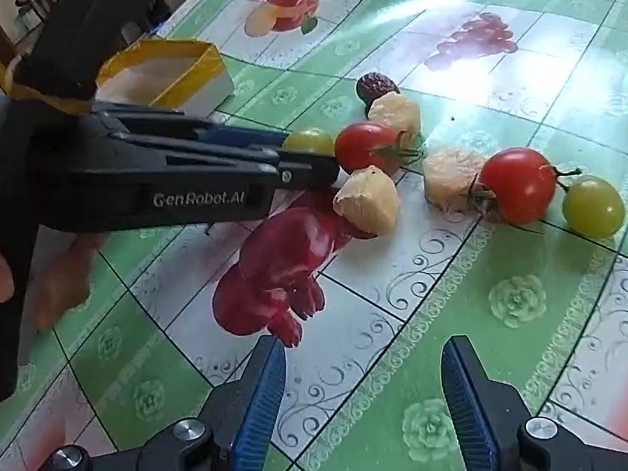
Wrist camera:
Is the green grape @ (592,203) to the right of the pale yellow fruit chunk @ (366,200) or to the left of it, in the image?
right
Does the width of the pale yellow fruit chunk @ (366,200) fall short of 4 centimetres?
yes
